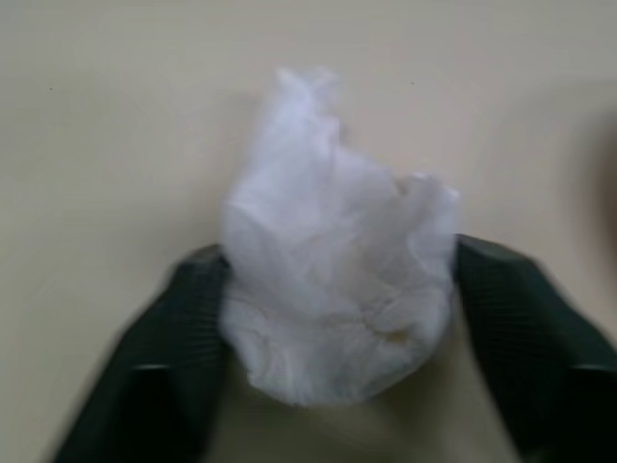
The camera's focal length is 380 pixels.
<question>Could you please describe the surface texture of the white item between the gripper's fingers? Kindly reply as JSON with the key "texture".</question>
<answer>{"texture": "crumpled and wrinkled"}</answer>
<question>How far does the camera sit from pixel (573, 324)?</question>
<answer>Approx. 0.063 m.</answer>
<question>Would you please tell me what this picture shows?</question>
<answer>A crumpled piece of white tissue-like material sits between two dark gripper fingers, above a plain pale surface.</answer>
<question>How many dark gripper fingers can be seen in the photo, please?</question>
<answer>There are two dark gripper fingers.</answer>
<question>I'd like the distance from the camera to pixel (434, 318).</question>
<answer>Approx. 0.077 m.</answer>
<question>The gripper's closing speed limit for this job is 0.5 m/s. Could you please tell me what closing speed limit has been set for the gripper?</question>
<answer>0.5 m/s</answer>
